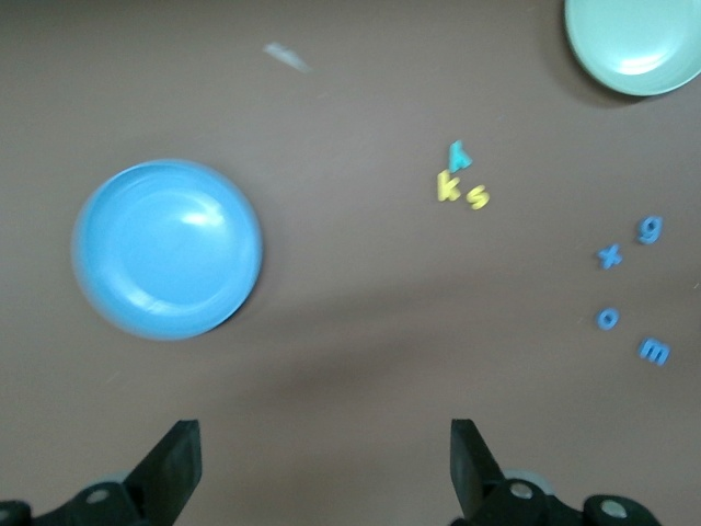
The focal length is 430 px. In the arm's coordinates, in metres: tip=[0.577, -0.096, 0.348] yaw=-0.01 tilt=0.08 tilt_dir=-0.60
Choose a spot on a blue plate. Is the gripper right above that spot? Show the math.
Blue plate: pixel (167, 251)
Going straight down, the gripper lands at: (326, 281)
Error right in the picture ≈ -0.183 m
Error up in the picture ≈ 0.043 m
Picture right, in the arm's axes = (cos(yaw), sin(yaw)) = (cos(-0.01), sin(-0.01)) = (1.000, -0.010)
Picture up, in the arm's axes = (-sin(yaw), cos(yaw)) = (0.010, 1.000)
Move = error right × picture right + error up × picture up = -0.183 × (1.000, -0.010) + 0.043 × (0.010, 1.000) = (-0.183, 0.045) m
Goal = tip + move = (0.577, -0.096) + (-0.183, 0.045) = (0.394, -0.051) m
Distance to move = √((-0.183)² + 0.045²) = 0.188 m
Lined up (within 0.02 m)? 0.188 ≥ 0.02, so no
